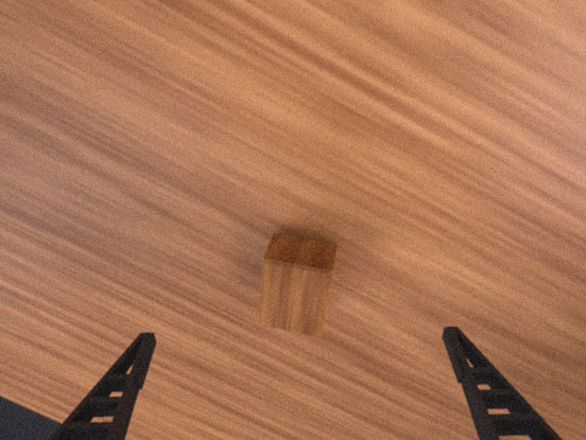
Question: Should the jaws be shifted right to match up with point <161, 142>?
A) Yes B) No
Answer: B

Question: Along the direction of approach, how far does point <445, 255> lie ahead of the tips?
A) 0.02 m B) 0.01 m C) 0.03 m
Answer: C

Question: Q: lateral offset of point <445, 255> from the end effector's fingertips.
A) 0.05 m to the left B) 0.05 m to the right
Answer: B

Question: How far do the arm's fingertips sit from point <287, 243>? A rough figure will do.
Answer: 0.04 m

Question: Is the gap between the fingertips and the block smaller than 0.014 m?
A) No B) Yes
Answer: A

Question: What forward advance puts the fingertips level with point <161, 142>?
A) 0.09 m B) 0.02 m C) 0.06 m D) 0.04 m
Answer: C

